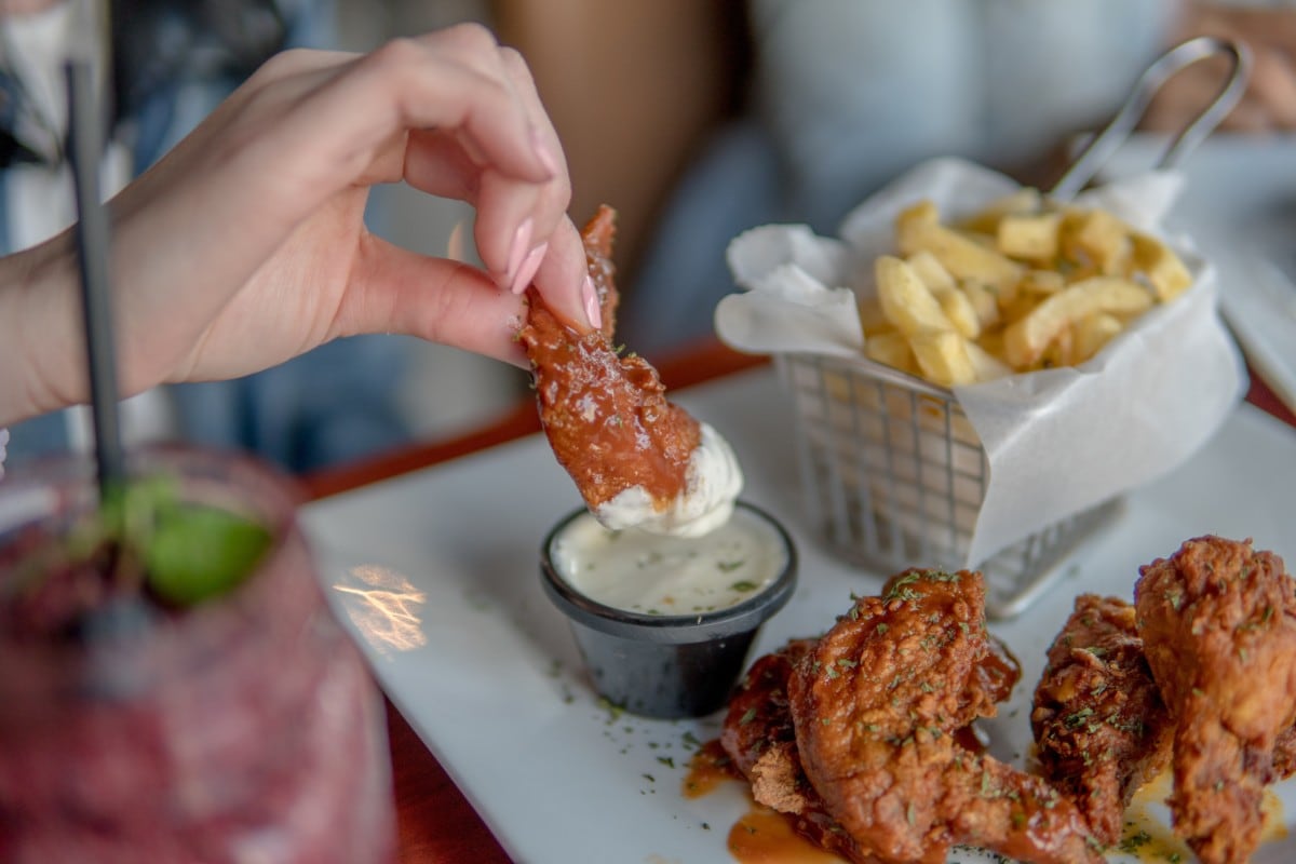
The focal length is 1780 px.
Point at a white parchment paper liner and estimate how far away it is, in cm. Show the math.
Location: (1018, 413)
Endpoints: (731, 248), (1217, 428)
Apparent size = √((1217 - 731)² + (428 - 248)²) = 518 px
Real size ≈ 15.7 cm
Distance = focal length × real size / apparent size = 1780 × 15.7 / 518 = 53.9 cm
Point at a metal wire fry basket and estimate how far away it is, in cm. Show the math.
Location: (922, 430)
Endpoints: (853, 558), (1211, 38)
Apparent size = √((1211 - 853)² + (558 - 38)²) = 631 px
Real size ≈ 19.6 cm
Distance = focal length × real size / apparent size = 1780 × 19.6 / 631 = 55.3 cm
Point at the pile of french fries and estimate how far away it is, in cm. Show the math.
Location: (1012, 287)
Endpoints: (860, 311), (1180, 261)
Apparent size = √((1180 - 860)² + (311 - 261)²) = 324 px
Real size ≈ 9.9 cm
Distance = focal length × real size / apparent size = 1780 × 9.9 / 324 = 54.4 cm
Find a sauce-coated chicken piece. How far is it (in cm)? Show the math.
Location: (604, 396)
Endpoints: (585, 226), (653, 498)
Apparent size = √((653 - 585)² + (498 - 226)²) = 280 px
Real size ≈ 7.4 cm
Distance = focal length × real size / apparent size = 1780 × 7.4 / 280 = 47.0 cm
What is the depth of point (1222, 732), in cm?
41.7
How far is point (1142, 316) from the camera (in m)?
0.539
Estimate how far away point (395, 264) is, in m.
0.495
